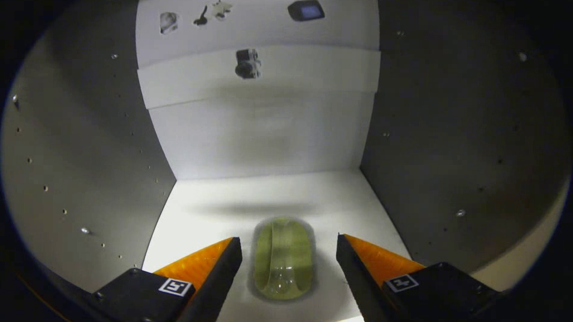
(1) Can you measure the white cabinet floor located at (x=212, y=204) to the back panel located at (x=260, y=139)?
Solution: About 13.4 cm apart.
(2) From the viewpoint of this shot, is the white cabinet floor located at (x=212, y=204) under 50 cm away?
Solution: yes
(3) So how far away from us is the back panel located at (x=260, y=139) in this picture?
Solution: Close to 28.8 cm.
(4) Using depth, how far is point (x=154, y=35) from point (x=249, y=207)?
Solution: Best guess: 31.4 cm.
